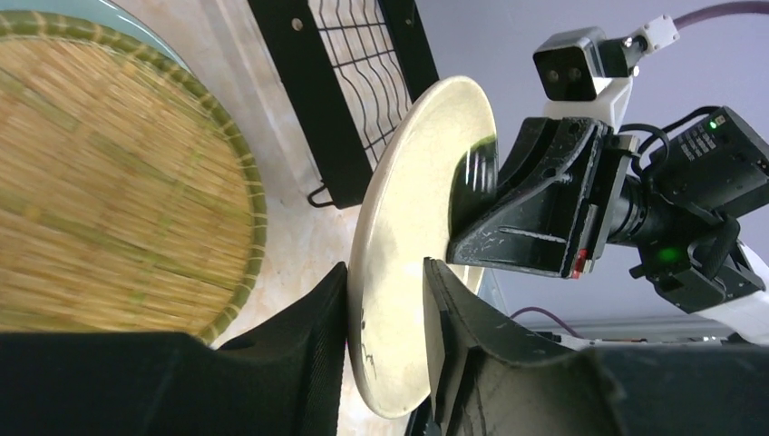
[INFO] gap fingertips the white round plate at column 402, row 231: 1.5 inches
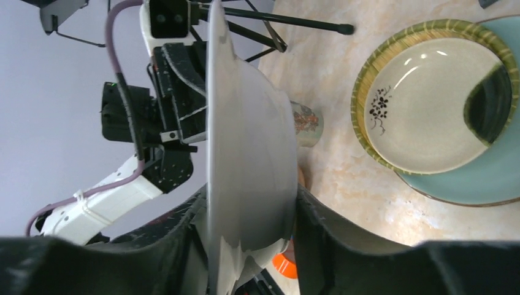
[INFO] gap fingertips the white round plate at column 423, row 138: 10.1 inches
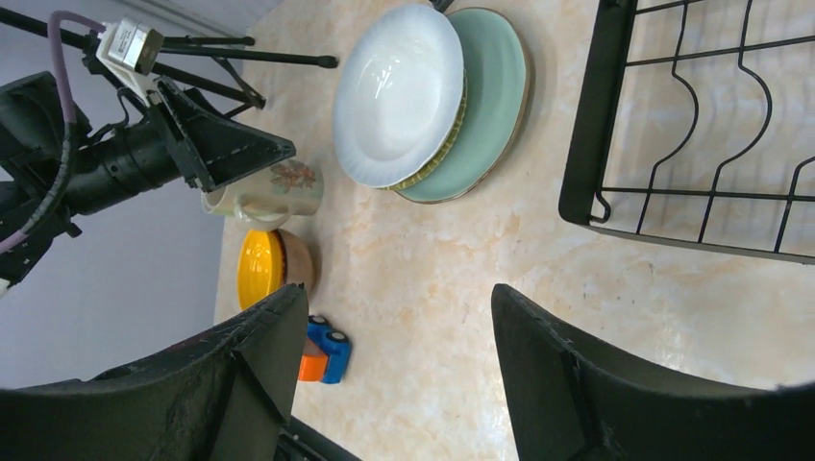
[INFO] gap fingertips the beige mug: 17.4 inches
